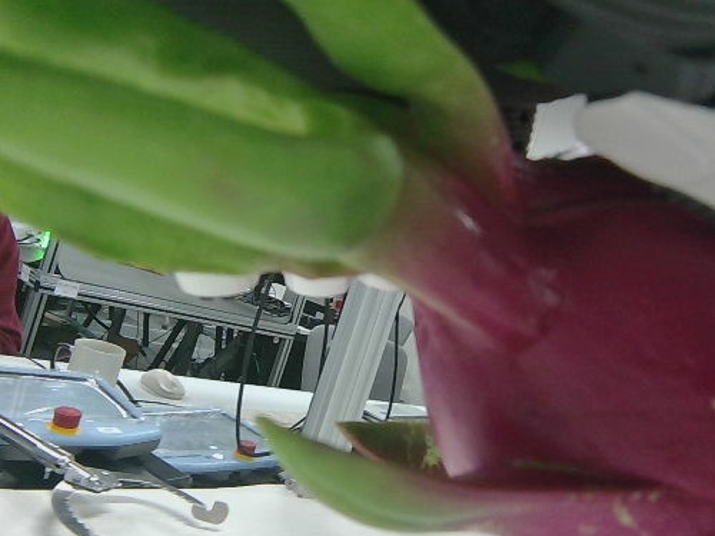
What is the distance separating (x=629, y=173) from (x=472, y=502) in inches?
2.44

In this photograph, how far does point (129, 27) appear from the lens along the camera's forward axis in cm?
8.3

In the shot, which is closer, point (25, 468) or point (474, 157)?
point (474, 157)

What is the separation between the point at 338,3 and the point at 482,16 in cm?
1.9

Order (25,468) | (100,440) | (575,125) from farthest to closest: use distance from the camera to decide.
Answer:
1. (100,440)
2. (25,468)
3. (575,125)

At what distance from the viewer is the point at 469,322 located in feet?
0.340

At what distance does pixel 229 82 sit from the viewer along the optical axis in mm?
87

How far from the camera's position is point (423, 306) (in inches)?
4.32

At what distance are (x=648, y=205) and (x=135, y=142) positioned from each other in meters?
0.074

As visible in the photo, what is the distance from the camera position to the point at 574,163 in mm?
107

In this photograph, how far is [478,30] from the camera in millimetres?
88

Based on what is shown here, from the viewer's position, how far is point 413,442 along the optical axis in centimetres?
15.5

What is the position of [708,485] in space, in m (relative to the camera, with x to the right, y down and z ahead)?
(0.052, 0.032, 0.101)

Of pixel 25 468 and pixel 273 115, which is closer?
pixel 273 115

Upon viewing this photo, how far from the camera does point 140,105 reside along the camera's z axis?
84 mm

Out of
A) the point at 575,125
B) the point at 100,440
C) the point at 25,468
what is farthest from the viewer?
the point at 100,440

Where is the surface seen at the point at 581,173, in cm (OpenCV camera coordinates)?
(3.5, -1.5, 10.5)

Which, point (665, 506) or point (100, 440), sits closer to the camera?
point (665, 506)

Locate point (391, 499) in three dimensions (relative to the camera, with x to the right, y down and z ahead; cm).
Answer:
(0.6, 4.4, 12.5)

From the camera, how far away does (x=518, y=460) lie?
11.0 cm

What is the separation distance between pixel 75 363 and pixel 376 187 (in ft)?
3.594
